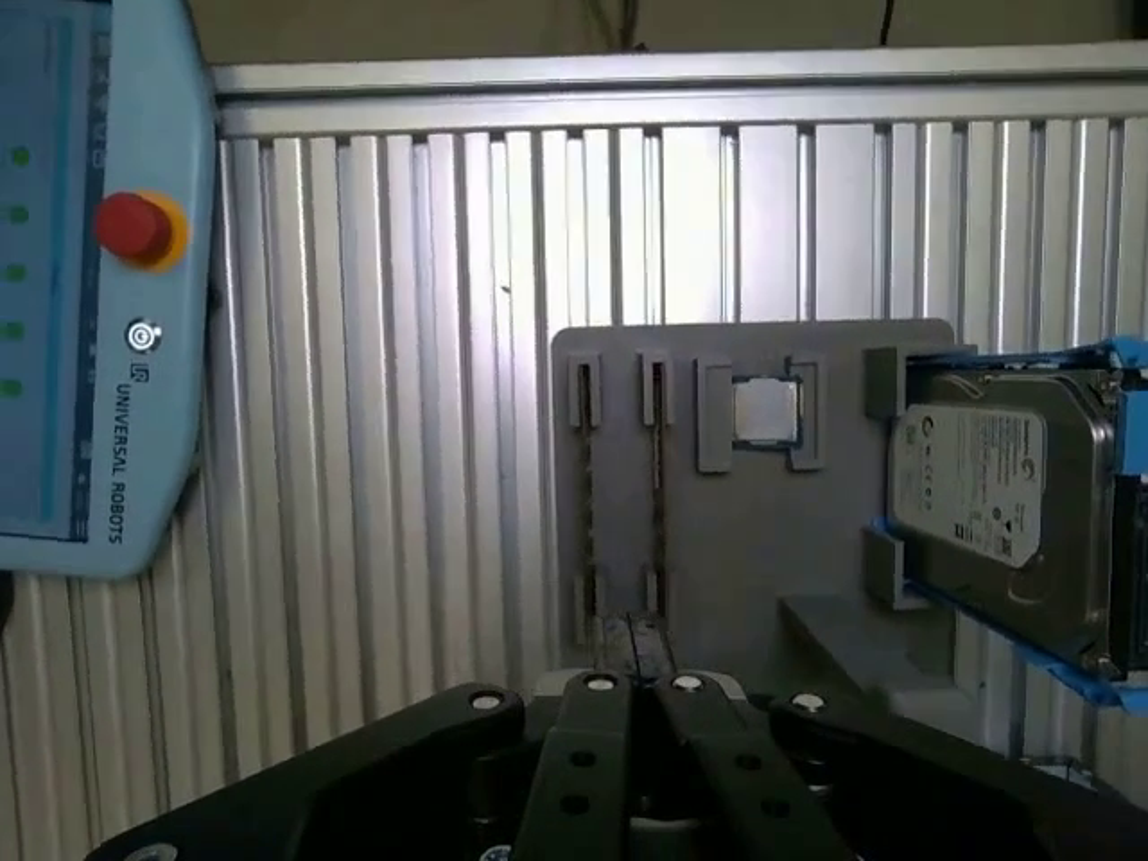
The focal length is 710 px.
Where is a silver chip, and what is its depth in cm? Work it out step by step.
Position in the image: (768, 411)
Edge pixels: (766, 377), (766, 445)
Span in pixels = 445 - 377 = 68 px
True span ≈ 3.4 cm
Depth = focal length × true span / span in pixels = 710 × 3.4 / 68 = 35.5 cm
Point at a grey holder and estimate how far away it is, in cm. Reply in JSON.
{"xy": [754, 521], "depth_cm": 36.7}
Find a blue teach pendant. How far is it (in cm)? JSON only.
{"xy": [88, 289], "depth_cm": 33.5}
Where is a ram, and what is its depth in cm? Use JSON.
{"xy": [655, 503], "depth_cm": 36.2}
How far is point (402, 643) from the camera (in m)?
0.379
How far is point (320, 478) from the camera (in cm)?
37.4
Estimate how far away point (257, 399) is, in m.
0.368
